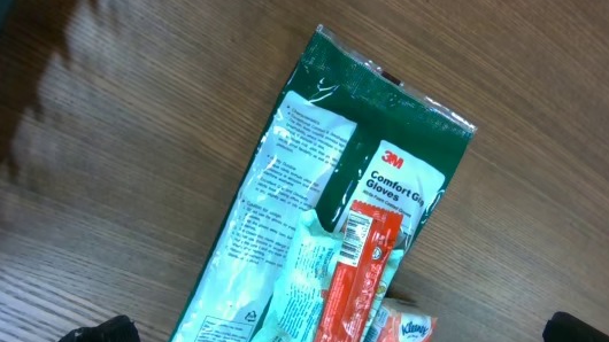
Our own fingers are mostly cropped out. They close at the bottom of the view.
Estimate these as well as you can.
- the red stick pack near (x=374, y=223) left or right of hand: right
- fingertip plane to the red stick pack: 5 inches
